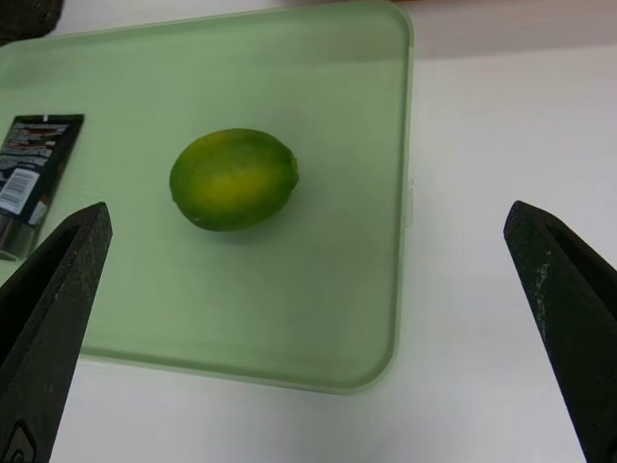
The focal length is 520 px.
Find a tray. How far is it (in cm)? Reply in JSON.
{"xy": [262, 304], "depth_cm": 35.4}
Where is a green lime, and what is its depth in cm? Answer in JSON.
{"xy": [234, 175], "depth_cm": 31.1}
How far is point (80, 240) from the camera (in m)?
0.103
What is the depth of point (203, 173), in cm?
31.6
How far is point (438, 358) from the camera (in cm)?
31.2
